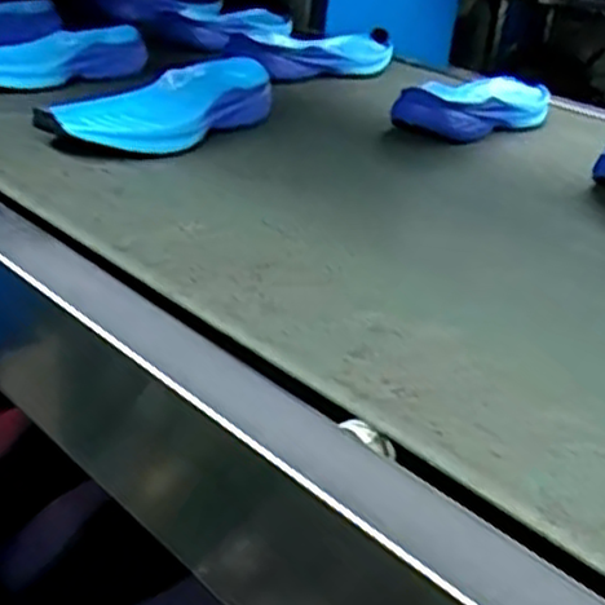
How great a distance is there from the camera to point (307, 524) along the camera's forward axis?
574mm

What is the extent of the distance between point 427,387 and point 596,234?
288 mm

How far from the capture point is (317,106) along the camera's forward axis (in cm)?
87.4

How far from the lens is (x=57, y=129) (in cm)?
69.1

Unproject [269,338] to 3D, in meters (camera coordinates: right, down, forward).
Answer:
(-0.017, 0.018, 0.455)

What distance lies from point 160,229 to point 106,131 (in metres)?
0.15

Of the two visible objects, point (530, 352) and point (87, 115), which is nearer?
point (530, 352)

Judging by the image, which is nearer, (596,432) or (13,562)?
(596,432)

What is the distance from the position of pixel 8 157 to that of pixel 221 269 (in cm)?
22.8

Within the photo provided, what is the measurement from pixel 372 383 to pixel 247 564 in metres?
0.21

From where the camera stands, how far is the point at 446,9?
4.584 ft

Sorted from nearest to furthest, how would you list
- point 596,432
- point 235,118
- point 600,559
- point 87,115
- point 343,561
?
point 600,559
point 596,432
point 343,561
point 87,115
point 235,118

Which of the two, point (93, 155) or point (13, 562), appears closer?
point (93, 155)

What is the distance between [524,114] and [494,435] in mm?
582

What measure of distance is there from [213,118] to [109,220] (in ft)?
0.71

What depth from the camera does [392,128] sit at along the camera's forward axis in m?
0.85

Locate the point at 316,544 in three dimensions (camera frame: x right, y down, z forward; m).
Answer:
(0.009, 0.158, 0.578)

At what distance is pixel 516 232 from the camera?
2.117ft

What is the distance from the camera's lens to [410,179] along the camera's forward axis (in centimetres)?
74.4

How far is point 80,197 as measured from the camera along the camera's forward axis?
0.61m

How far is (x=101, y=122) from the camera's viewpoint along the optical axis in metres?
0.69

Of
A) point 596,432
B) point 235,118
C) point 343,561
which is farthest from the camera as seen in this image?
point 235,118

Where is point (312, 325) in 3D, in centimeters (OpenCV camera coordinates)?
(0.5, 1.2, 47.1)
